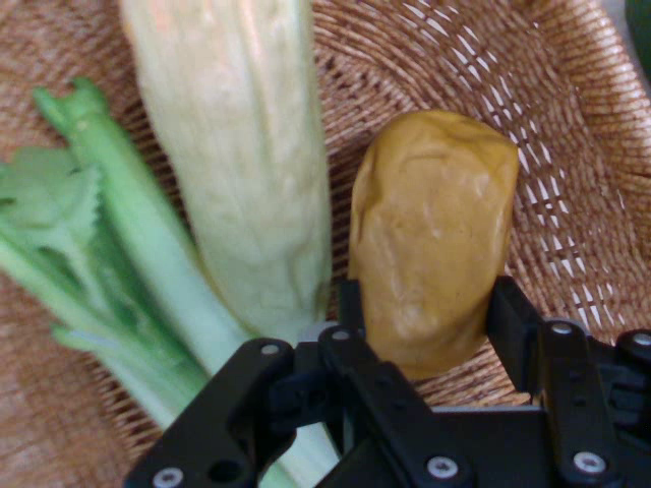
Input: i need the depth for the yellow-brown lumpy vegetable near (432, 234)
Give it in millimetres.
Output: ~187 mm
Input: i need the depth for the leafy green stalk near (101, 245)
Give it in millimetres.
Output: ~214 mm
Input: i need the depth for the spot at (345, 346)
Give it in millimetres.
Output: ~143 mm
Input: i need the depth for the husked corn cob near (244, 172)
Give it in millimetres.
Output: ~183 mm
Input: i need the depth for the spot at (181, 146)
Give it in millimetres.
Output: ~185 mm
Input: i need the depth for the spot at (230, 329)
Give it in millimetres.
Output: ~216 mm
